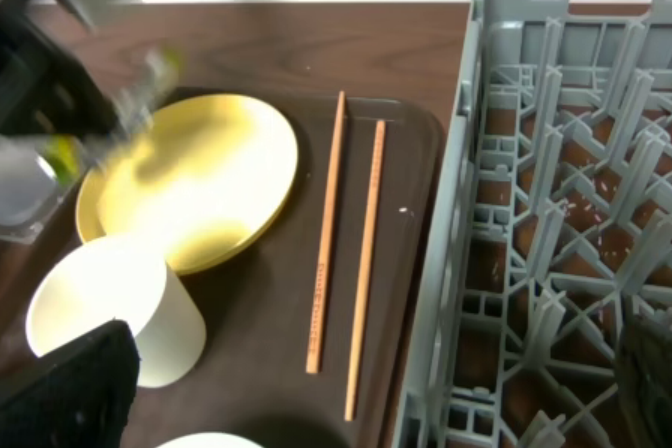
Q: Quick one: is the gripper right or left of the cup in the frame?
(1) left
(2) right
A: 2
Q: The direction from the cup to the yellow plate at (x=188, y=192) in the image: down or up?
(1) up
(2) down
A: 1
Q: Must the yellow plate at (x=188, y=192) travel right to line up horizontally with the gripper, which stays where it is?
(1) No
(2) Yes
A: 2
